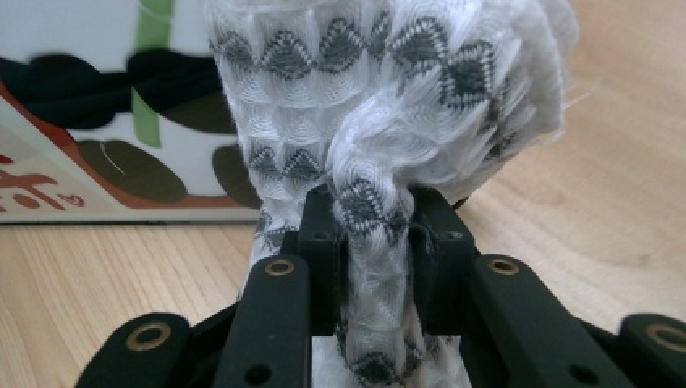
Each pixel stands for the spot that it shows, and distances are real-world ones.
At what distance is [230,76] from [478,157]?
61 mm

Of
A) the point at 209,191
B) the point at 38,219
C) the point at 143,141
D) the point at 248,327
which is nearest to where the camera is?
the point at 248,327

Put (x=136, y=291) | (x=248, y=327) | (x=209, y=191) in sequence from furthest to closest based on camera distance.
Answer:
(x=136, y=291) > (x=209, y=191) > (x=248, y=327)

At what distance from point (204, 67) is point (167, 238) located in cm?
12.7

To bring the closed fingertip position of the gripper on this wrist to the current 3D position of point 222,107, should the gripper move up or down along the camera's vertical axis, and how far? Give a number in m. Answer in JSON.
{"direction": "up", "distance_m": 0.028}

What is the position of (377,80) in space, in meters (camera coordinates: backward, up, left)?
(-0.076, 0.025, -0.008)

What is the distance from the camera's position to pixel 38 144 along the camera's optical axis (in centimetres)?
13.5

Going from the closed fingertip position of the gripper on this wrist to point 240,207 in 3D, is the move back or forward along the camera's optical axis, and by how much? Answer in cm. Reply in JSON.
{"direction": "forward", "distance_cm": 4.4}

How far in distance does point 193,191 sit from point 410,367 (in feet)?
0.365

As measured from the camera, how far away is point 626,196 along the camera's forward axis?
0.427 ft

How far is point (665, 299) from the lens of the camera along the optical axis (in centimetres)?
11.9

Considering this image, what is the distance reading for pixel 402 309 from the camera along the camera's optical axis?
0.079m

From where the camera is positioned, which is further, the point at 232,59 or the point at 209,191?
the point at 209,191

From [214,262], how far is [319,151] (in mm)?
107

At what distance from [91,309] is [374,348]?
172 millimetres

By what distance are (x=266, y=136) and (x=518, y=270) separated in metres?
0.065

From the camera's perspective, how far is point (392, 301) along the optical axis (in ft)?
0.258

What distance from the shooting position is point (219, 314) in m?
0.069

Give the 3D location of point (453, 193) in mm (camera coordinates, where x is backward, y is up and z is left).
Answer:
(-95, 0, -30)

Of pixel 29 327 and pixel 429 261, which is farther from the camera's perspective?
pixel 29 327

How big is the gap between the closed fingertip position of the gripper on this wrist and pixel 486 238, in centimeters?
5.7

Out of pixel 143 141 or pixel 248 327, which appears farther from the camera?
pixel 143 141

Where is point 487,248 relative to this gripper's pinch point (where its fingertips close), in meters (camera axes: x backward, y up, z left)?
(-0.026, -0.015, -0.049)

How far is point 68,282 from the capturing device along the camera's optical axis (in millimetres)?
190

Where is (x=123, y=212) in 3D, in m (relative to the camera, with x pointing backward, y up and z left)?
(-0.174, -0.009, 0.109)

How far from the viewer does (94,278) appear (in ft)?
0.609

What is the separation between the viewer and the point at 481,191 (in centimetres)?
14.5
